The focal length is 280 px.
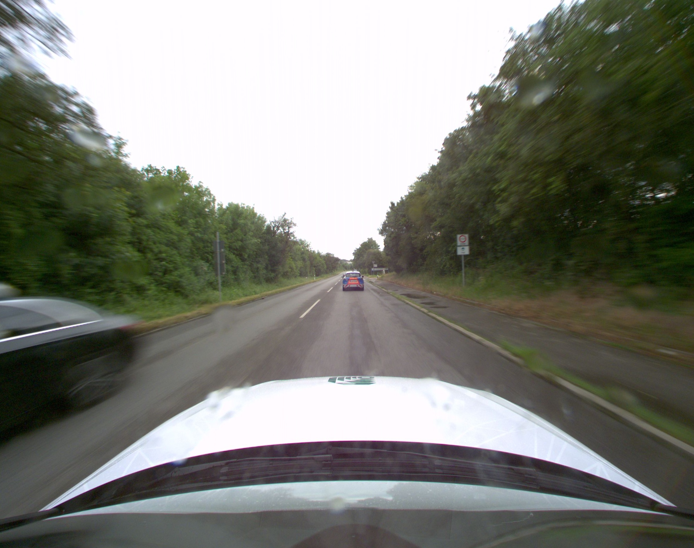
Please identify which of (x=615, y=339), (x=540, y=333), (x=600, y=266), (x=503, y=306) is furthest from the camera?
(x=503, y=306)

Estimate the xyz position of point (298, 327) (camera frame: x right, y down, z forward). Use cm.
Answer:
(-134, 143, 774)

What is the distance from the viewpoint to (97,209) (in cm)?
1068

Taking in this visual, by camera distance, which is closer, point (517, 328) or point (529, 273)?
point (517, 328)

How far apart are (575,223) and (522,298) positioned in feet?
14.4

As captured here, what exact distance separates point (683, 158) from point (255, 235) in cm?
3118

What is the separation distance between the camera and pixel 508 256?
13882 millimetres

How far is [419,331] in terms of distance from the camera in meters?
7.04

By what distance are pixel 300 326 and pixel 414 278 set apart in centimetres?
1781

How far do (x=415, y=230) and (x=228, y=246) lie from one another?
17.6m

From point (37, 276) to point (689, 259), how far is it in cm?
1700

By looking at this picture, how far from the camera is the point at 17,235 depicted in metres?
8.54

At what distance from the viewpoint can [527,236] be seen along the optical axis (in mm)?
11612

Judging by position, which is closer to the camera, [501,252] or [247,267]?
[501,252]

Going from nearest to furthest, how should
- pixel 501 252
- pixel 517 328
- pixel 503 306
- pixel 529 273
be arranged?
1. pixel 517 328
2. pixel 503 306
3. pixel 529 273
4. pixel 501 252

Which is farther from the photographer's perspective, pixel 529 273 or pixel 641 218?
pixel 529 273

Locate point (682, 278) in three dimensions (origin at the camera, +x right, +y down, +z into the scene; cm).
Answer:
(684, 10, 574)

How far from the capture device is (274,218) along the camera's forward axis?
37528 mm

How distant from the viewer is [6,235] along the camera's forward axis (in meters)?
8.62

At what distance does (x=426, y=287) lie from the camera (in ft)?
62.3

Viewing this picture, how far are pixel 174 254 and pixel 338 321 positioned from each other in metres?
12.2

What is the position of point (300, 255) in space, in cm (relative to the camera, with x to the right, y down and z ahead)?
(-926, -366, 5555)

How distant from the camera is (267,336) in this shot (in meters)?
6.84
